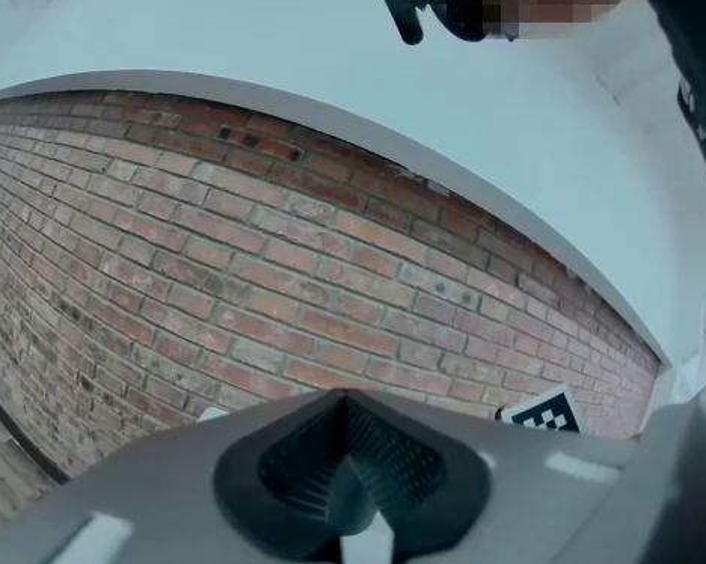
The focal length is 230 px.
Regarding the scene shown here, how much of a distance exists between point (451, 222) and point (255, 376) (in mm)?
596

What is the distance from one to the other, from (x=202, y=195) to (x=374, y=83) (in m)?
0.445

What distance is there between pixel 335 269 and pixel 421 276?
205 mm

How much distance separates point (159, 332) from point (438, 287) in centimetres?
66.6

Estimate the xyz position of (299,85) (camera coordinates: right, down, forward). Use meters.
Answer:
(-0.101, -0.380, 0.353)

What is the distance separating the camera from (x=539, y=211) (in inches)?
17.51

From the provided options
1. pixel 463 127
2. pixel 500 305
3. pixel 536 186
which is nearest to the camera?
pixel 463 127

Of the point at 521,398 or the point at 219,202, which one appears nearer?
the point at 219,202

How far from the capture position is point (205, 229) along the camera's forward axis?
17.61 inches

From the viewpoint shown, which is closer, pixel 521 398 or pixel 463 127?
pixel 463 127

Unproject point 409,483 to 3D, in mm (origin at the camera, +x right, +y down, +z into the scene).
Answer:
(20, 69, 62)

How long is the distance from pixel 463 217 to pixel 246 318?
58.4cm

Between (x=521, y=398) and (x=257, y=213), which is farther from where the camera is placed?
(x=521, y=398)

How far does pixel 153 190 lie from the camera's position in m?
0.423

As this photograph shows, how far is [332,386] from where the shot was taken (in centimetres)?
48.4

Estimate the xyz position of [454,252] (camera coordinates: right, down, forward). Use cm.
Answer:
(25.8, -7.5, 55.0)

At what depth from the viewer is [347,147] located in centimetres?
50.9

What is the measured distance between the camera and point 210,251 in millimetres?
448

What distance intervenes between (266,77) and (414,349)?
0.668 metres

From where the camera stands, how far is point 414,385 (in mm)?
520

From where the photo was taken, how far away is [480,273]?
56.2 centimetres

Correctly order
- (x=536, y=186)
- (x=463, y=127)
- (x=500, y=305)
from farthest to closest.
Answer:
(x=500, y=305)
(x=536, y=186)
(x=463, y=127)

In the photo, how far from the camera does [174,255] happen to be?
1.418ft
